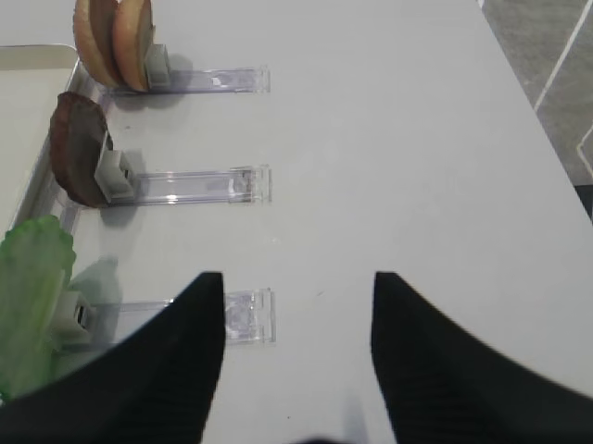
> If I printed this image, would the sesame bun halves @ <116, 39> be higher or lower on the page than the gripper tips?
The sesame bun halves @ <116, 39> is higher in the image.
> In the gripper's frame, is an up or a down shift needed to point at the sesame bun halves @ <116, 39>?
In the end effector's frame, pointing straight at the sesame bun halves @ <116, 39> requires the gripper to move up.
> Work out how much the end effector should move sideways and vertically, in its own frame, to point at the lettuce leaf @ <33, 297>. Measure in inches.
The alignment correction needed for the lettuce leaf @ <33, 297> in the tool frame is 6.2 inches left and 3.3 inches down.
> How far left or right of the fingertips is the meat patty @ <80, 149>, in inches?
The side-to-side move that centers the gripper on the meat patty @ <80, 149> is 6.4 inches left.
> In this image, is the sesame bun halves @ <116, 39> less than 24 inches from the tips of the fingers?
yes
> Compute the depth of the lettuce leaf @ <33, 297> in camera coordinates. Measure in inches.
Relative to the camera, the lettuce leaf @ <33, 297> sits at a depth of 10.8 inches.
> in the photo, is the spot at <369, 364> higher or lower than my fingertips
In the photo, the spot at <369, 364> appears lower than the fingertips.
